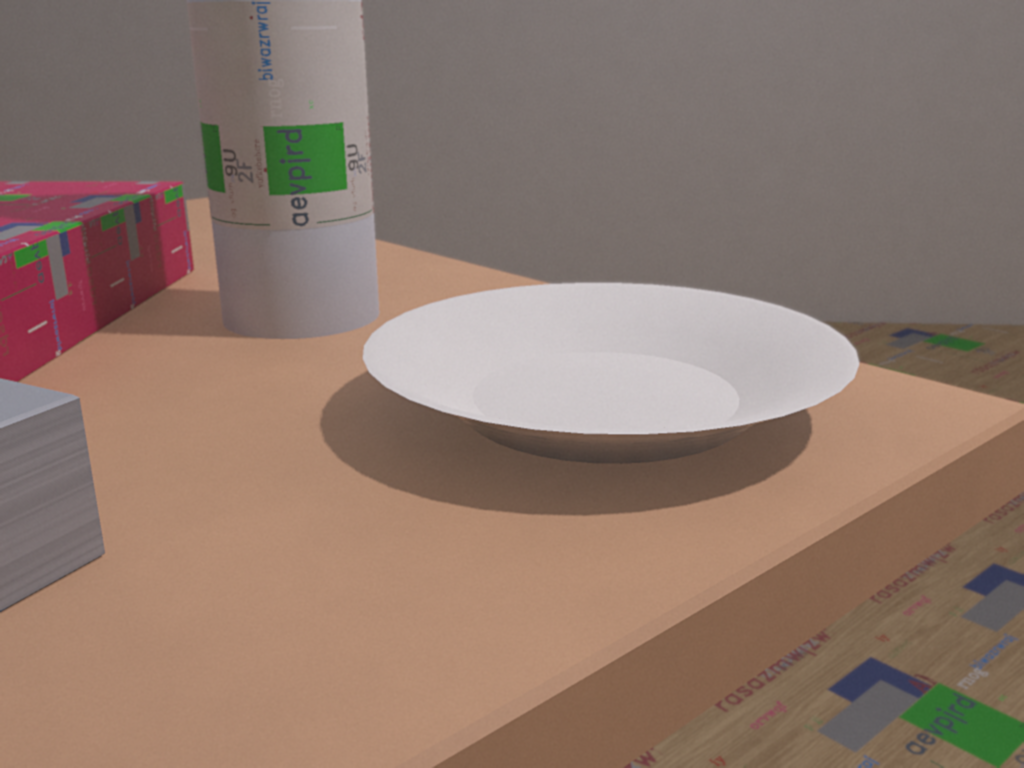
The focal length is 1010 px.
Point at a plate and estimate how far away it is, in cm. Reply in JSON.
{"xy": [610, 367], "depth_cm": 32.2}
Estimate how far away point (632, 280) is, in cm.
307.1
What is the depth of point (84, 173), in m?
3.127
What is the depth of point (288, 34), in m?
0.334
